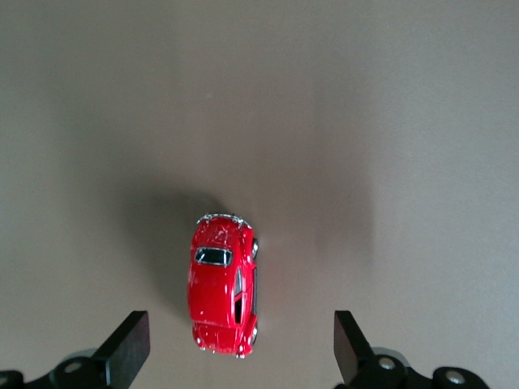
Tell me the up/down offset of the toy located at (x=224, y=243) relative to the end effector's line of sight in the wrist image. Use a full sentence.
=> According to the wrist camera, the toy located at (x=224, y=243) sits relative to the claw's center line at 30 millimetres up.
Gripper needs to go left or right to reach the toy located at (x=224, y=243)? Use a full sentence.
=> In this image, the toy located at (x=224, y=243) sits on the gripper's left.
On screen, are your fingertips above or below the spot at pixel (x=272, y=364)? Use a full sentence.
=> In the image, the fingertips are above the spot at pixel (x=272, y=364).
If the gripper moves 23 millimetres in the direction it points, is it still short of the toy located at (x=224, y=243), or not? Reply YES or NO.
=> YES.
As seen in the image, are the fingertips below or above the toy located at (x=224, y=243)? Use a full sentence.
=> In the image, the fingertips are below the toy located at (x=224, y=243).
